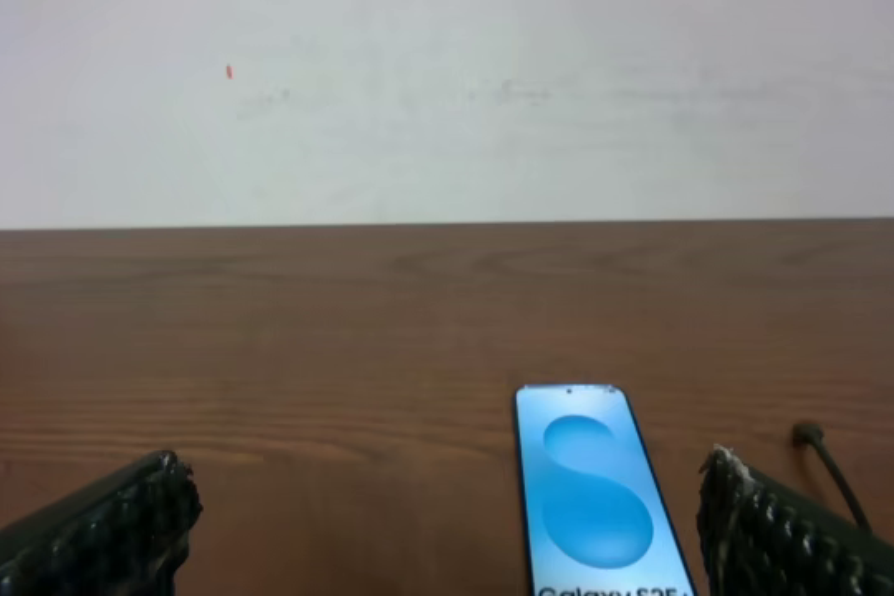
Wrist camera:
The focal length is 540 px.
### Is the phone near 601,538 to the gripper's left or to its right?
right

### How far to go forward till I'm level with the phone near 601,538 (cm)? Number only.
11.9

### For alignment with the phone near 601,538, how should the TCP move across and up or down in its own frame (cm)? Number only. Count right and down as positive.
7.6, 15.6

